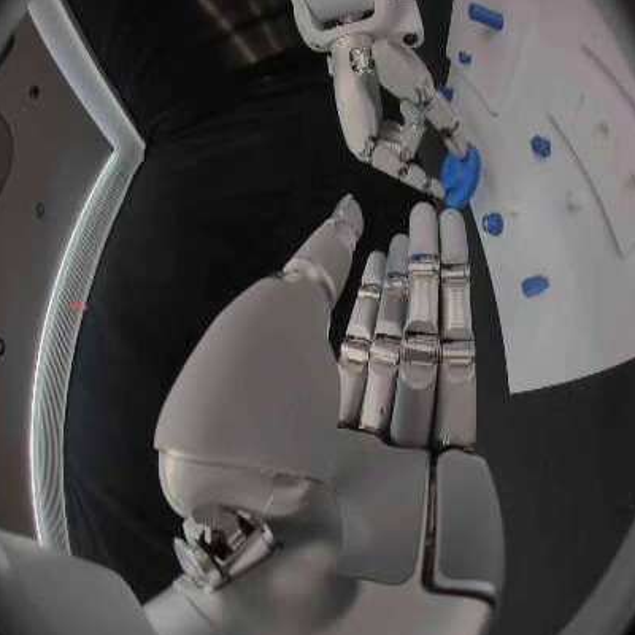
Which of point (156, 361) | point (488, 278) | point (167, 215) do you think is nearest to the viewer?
point (488, 278)

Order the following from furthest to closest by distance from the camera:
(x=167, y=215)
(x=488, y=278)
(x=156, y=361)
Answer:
(x=167, y=215) > (x=156, y=361) > (x=488, y=278)

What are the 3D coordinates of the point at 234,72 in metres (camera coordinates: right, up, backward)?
(-0.553, 1.285, -0.990)

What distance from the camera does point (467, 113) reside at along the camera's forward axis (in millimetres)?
206

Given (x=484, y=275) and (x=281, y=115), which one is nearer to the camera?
(x=484, y=275)

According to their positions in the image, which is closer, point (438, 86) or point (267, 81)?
point (438, 86)

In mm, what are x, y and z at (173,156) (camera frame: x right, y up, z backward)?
(-890, 784, -1004)

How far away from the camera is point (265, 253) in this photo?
706 mm

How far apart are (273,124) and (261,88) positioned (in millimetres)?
397

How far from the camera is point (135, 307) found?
0.73 m

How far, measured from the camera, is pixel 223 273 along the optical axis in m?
0.71

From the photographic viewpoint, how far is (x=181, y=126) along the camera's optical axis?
3.525 ft

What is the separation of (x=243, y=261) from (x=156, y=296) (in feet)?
1.34

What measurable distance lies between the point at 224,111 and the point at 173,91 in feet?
1.51

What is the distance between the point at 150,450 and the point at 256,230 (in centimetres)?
74.2

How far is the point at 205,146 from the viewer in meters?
0.97

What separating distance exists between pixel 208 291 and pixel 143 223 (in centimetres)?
64.2

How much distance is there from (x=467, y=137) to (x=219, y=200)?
2.933ft

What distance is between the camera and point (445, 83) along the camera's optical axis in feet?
0.80

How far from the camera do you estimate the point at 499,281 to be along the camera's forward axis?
20.6 cm

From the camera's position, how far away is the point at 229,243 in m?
0.74

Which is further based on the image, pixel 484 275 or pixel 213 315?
pixel 213 315

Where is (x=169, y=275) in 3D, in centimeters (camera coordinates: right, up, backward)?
(-60.3, 13.0, -74.7)
